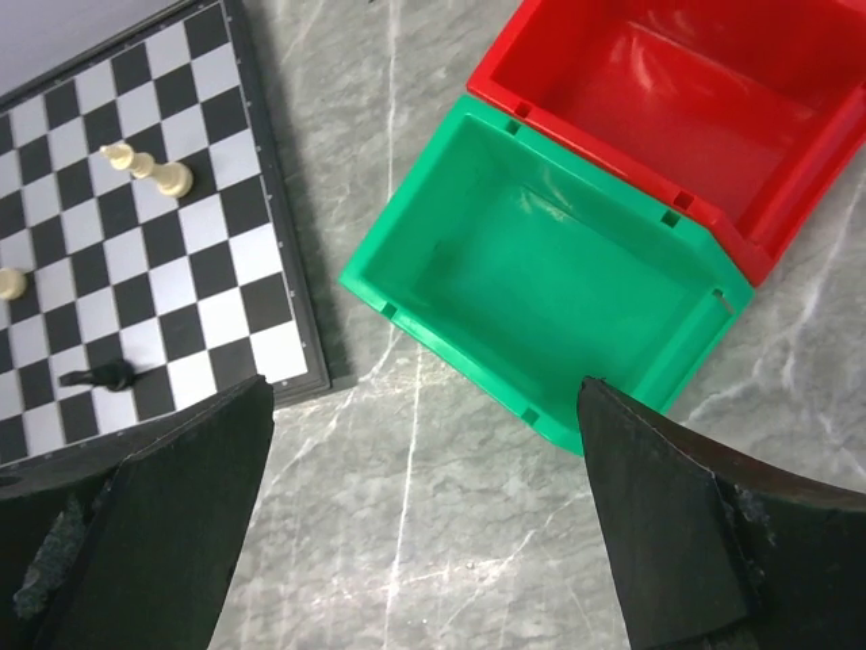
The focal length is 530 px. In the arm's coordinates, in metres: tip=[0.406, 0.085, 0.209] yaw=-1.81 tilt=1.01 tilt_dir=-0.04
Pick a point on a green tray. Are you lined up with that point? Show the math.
Green tray: pixel (524, 263)
Spot straight below the gripper: (507, 383)
Error right in the picture ≈ -0.002 m
Error up in the picture ≈ 0.075 m
Picture right, in the arm's axes = (cos(yaw), sin(yaw)) = (cos(-1.81), sin(-1.81)) = (-0.237, -0.972)
Picture up, in the arm's axes = (-sin(yaw), cos(yaw)) = (0.972, -0.237)
Move = error right × picture right + error up × picture up = -0.002 × (-0.237, -0.972) + 0.075 × (0.972, -0.237) = (0.073, -0.016) m
Goal = tip + move = (0.406, 0.085) + (0.073, -0.016) = (0.479, 0.069) m
Length of the move = √(0.073² + (-0.016)²) = 0.075 m
Lined up (within 0.02 m)? 0.075 ≥ 0.02, so no
